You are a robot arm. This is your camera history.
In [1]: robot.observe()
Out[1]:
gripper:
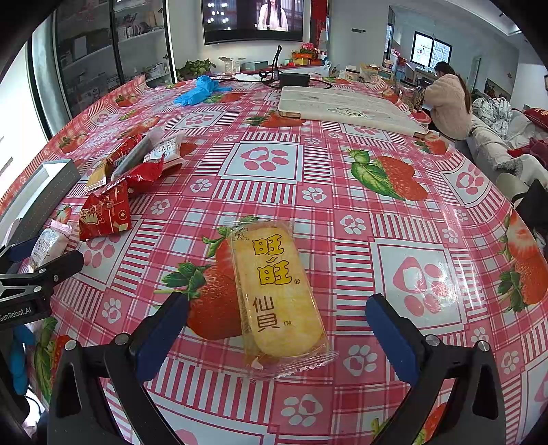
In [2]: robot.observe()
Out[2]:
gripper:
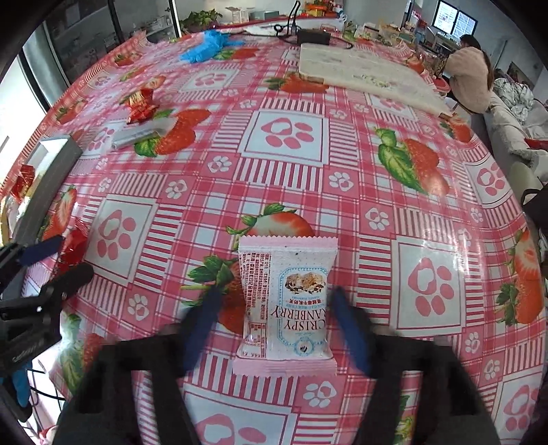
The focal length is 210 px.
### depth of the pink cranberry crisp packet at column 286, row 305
Measured from the camera, the pink cranberry crisp packet at column 286, row 305 is 102 mm away.

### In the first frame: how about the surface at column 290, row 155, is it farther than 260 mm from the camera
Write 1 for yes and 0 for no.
0

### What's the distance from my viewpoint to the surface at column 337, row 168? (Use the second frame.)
Seen from the camera, the surface at column 337, row 168 lies at a depth of 159 mm.

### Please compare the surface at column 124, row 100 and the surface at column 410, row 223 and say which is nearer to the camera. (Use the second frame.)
Of the surface at column 124, row 100 and the surface at column 410, row 223, the shallower in depth is the surface at column 410, row 223.

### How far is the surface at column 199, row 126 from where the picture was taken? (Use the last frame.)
The distance between the lens and the surface at column 199, row 126 is 182 mm.

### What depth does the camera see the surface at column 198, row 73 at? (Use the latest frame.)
In camera coordinates, the surface at column 198, row 73 has a depth of 242 mm.

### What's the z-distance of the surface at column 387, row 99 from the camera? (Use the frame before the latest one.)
The range from the camera to the surface at column 387, row 99 is 387 mm.

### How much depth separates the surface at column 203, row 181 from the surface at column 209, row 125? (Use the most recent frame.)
The surface at column 209, row 125 is more remote from the camera than the surface at column 203, row 181 by 28 mm.

